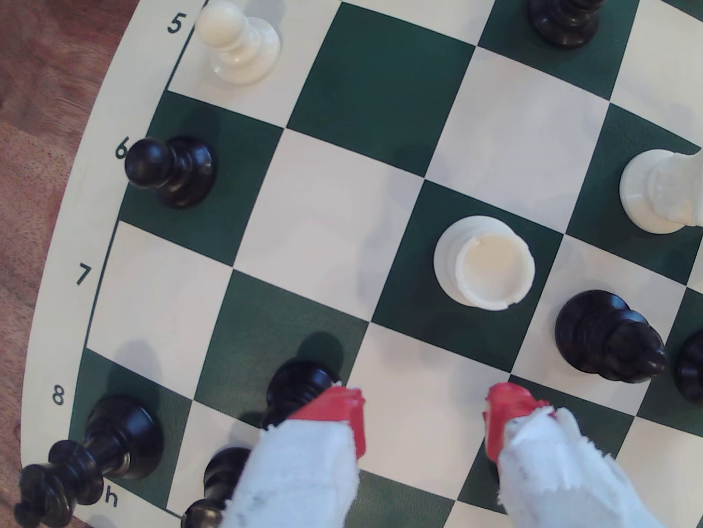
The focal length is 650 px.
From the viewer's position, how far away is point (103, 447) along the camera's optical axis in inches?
5.62

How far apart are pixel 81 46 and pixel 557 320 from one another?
0.152m

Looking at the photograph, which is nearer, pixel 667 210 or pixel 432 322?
pixel 667 210

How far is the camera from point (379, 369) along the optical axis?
0.153 m

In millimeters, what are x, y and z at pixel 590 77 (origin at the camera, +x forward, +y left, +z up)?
(146, -58, 47)

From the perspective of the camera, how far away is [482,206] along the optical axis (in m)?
0.150

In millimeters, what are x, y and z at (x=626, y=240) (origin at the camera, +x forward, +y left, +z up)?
(147, -67, 6)

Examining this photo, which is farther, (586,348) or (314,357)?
(314,357)

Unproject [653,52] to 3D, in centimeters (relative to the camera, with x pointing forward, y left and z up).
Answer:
(14.3, -7.7, 5.6)

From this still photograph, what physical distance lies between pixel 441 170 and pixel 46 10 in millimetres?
135

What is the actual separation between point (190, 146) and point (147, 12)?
47 millimetres

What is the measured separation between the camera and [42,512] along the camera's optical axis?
0.110 meters

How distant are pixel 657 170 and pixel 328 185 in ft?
0.255

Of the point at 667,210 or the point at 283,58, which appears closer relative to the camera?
the point at 667,210

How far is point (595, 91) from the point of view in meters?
0.146

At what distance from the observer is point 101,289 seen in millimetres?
159

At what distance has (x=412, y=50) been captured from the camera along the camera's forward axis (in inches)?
5.88

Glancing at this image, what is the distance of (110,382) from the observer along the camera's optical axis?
0.160 meters

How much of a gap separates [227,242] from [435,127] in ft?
0.189

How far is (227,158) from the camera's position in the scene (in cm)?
15.5
